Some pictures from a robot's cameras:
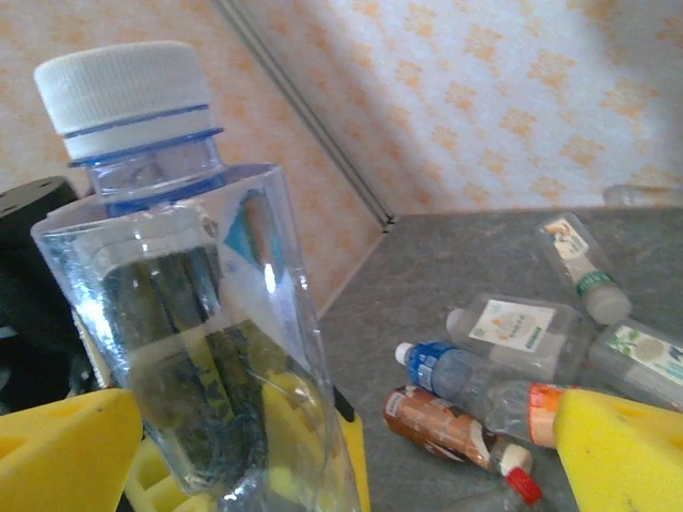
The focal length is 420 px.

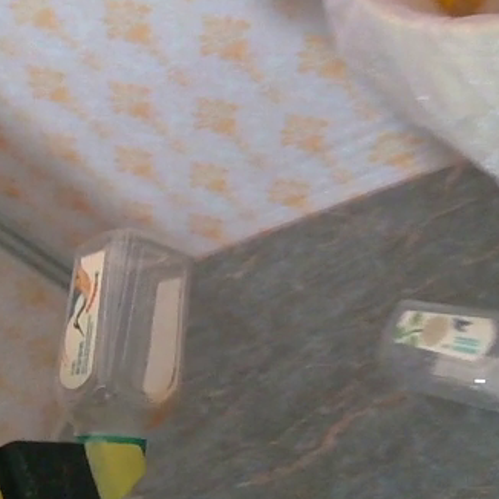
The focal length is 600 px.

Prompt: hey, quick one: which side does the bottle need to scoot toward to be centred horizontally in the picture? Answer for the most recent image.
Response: left

